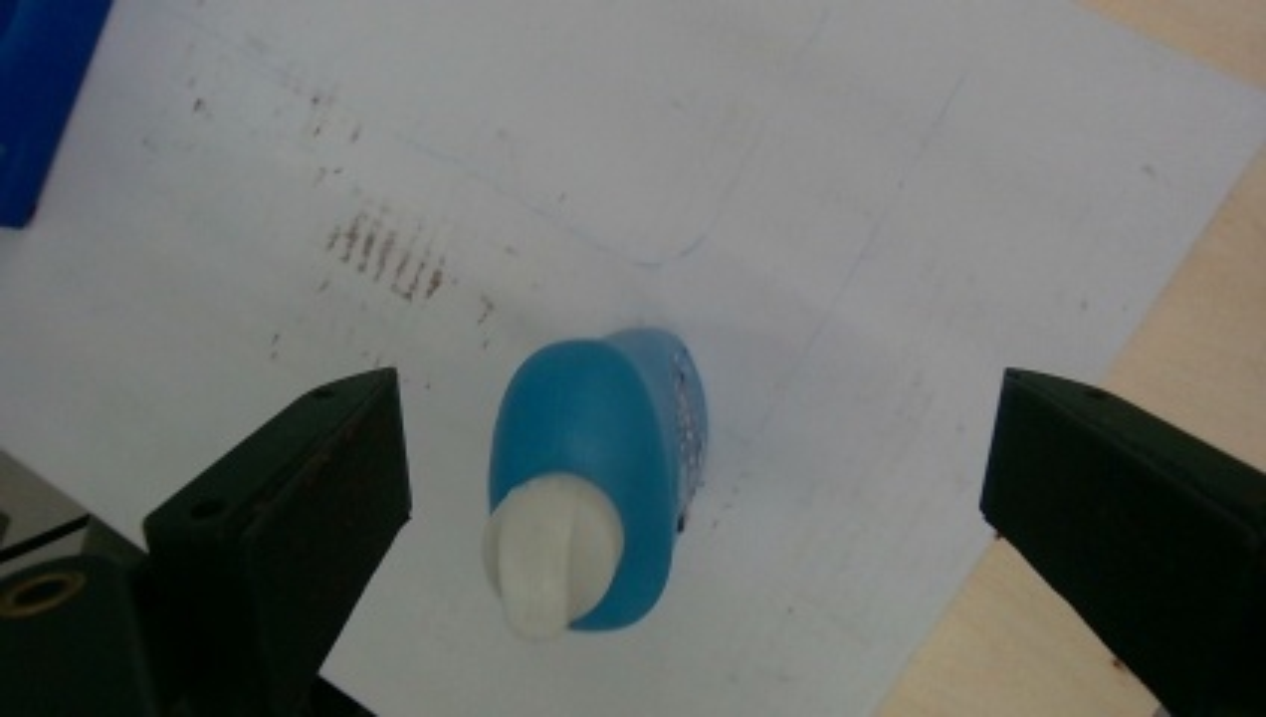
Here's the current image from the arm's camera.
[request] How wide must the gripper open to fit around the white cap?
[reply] 1.3 inches
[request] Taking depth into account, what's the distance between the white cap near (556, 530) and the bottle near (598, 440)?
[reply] 1.2 inches
